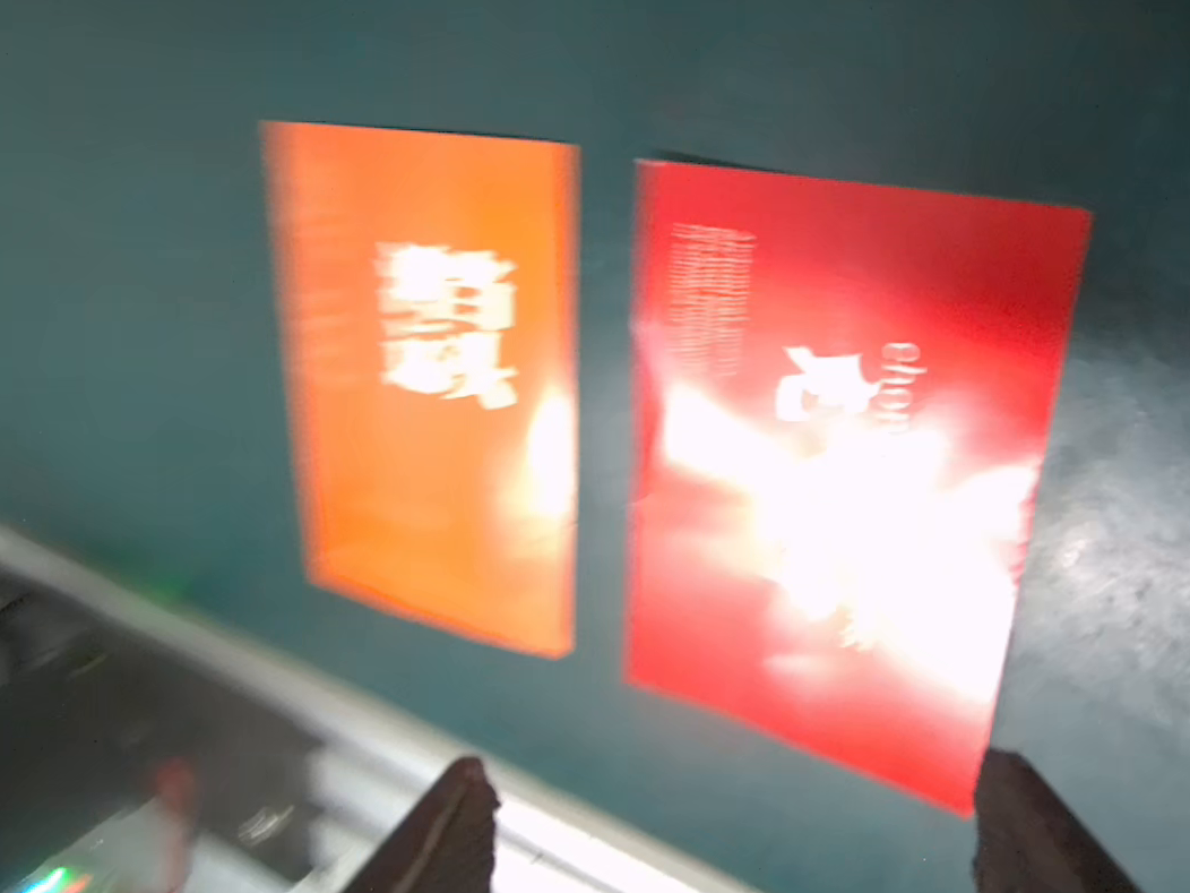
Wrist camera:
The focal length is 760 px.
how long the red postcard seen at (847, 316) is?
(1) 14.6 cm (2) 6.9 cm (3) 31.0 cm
1
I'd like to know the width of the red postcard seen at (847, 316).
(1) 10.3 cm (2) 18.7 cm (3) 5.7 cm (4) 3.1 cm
1
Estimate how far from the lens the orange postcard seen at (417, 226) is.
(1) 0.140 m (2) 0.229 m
2
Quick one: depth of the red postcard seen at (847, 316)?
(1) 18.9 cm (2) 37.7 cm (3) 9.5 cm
1
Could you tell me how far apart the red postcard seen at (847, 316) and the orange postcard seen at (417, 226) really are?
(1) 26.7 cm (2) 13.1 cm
2
